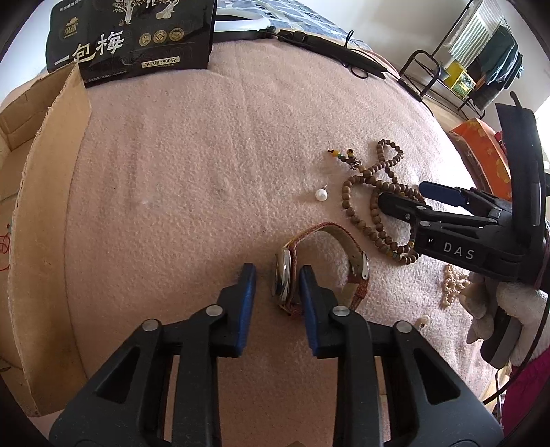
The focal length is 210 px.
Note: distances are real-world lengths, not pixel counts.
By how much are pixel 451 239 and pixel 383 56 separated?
6.995ft

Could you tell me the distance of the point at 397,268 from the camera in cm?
14.6

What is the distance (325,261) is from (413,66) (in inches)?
91.95

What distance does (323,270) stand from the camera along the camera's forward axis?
0.13 metres

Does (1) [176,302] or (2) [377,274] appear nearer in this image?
(1) [176,302]

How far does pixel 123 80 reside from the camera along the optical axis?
16.3cm

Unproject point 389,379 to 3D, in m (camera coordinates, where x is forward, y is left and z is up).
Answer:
(0.050, -0.040, -0.057)

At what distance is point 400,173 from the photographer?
19.3 centimetres

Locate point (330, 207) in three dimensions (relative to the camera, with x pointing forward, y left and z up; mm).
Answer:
(152, -40, 7)

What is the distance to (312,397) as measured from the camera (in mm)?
96

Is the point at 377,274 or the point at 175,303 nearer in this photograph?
the point at 175,303

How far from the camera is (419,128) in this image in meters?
0.26

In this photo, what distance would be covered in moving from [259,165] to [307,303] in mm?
104

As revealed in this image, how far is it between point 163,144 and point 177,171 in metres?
0.03

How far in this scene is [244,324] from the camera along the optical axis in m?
0.08

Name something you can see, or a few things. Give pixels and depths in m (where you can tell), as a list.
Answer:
- red-brown strap (294, 260): 0.109 m
- black snack bag (134, 38)
- pearl strand (452, 284)
- cardboard box (45, 193)
- loose pearl (321, 195): 0.149 m

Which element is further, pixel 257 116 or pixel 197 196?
pixel 257 116

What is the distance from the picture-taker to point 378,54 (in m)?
1.32
